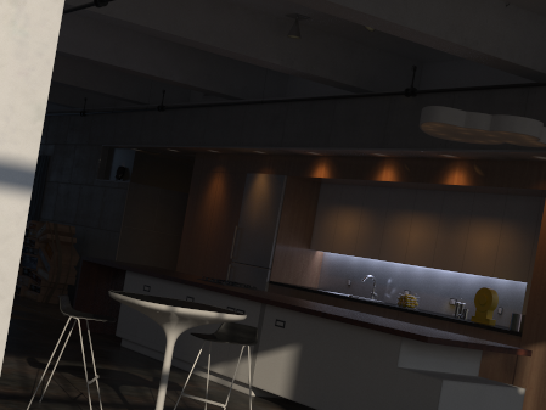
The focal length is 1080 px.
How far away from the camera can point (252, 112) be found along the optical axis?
1422 cm

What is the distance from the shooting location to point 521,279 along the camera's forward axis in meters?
11.2

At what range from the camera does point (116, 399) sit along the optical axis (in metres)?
8.65

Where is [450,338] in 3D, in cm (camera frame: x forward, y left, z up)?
(844, -139, -105)

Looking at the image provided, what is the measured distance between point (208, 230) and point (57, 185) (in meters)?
4.83

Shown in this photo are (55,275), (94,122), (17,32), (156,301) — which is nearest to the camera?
(17,32)

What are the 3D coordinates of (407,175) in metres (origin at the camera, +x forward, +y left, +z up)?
(12.18, -1.51, 0.32)

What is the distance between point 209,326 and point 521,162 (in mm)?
3542

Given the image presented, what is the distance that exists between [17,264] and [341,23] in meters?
10.6

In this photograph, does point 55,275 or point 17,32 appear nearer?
point 17,32

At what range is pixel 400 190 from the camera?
13081mm

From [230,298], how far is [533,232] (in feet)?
10.5

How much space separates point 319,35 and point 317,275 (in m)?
3.61

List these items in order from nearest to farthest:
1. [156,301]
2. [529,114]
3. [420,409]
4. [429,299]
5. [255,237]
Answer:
[156,301], [420,409], [529,114], [429,299], [255,237]

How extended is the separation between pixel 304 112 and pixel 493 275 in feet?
10.4

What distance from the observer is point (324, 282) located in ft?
47.3

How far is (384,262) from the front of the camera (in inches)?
530

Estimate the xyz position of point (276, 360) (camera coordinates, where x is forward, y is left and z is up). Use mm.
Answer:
(9981, -34, -1451)

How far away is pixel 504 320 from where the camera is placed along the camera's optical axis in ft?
38.2

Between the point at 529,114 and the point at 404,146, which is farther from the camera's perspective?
the point at 404,146

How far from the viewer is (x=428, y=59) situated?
1286cm

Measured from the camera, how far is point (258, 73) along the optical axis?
50.1 ft
